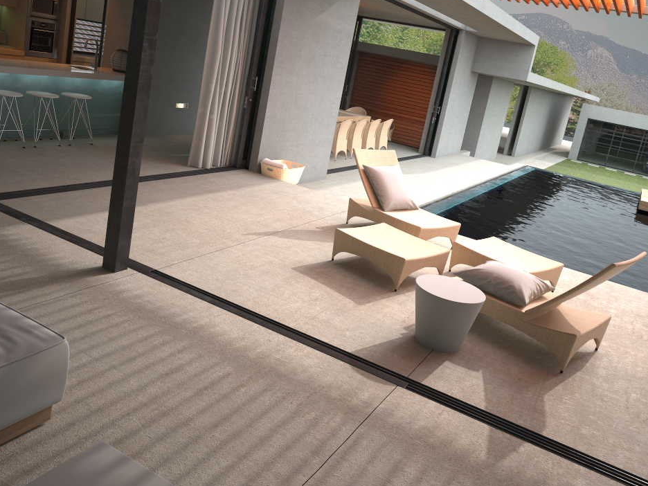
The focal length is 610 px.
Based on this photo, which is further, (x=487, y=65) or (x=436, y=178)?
(x=487, y=65)

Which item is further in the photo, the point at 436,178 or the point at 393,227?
the point at 436,178

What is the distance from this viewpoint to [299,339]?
3870 mm

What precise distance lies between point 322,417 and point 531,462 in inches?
41.1

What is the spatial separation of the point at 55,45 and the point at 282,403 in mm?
8786

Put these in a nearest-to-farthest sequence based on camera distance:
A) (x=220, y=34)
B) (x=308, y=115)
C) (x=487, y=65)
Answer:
1. (x=220, y=34)
2. (x=308, y=115)
3. (x=487, y=65)

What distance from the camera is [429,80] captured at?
1982 centimetres

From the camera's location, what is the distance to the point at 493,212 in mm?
10378

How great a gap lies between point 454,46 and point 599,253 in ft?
26.2

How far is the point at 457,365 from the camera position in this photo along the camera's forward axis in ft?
13.1

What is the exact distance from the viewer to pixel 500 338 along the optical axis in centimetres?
454

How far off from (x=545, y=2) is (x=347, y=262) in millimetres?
3900

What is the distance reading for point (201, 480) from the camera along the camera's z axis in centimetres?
256

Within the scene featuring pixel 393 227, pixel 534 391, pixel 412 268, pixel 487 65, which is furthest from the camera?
pixel 487 65

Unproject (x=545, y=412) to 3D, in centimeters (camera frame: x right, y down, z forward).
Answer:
(128, 97, 364)

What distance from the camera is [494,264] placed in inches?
186

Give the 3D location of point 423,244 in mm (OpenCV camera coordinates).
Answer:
(891, 6, 5514)

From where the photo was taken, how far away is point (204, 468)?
2625 millimetres

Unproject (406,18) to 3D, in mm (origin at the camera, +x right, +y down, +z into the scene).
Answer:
(2020, -5518, 14604)

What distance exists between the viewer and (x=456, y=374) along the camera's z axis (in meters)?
3.88

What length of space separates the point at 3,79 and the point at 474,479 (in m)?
6.96

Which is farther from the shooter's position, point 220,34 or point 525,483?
point 220,34

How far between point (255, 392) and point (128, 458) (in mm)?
1058
